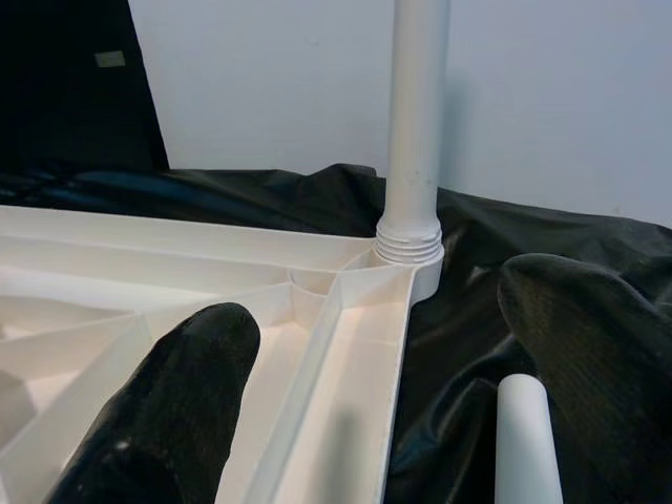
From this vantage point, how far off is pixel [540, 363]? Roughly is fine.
Roughly 9 centimeters

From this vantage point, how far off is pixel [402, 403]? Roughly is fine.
Roughly 26 centimeters

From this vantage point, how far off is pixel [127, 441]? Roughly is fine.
Roughly 6 centimeters

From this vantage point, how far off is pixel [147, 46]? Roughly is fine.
Roughly 61 centimeters

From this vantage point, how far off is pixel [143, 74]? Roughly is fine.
Roughly 67 centimeters

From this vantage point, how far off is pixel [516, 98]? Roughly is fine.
Roughly 47 centimeters

